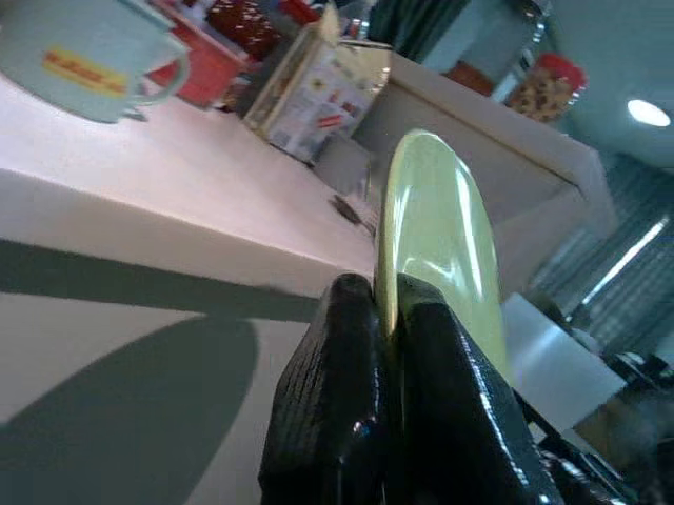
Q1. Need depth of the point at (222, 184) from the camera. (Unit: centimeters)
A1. 33.8 cm or so.

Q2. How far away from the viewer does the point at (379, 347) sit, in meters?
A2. It's about 0.069 m away.

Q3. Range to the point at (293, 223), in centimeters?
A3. Roughly 37.2 cm.

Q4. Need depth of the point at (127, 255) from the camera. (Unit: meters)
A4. It's roughly 0.227 m from the lens.

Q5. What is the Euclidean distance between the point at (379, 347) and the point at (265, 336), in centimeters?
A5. approx 32.3 cm

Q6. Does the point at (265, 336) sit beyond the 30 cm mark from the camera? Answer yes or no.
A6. yes

